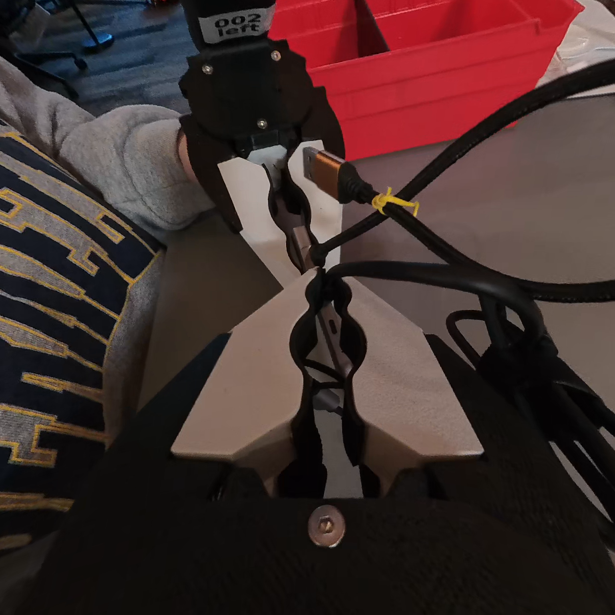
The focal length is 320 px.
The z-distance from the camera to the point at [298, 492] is 20.7 centimeters.
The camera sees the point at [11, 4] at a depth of 197.5 centimeters.
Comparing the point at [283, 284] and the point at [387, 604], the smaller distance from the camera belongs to the point at [387, 604].
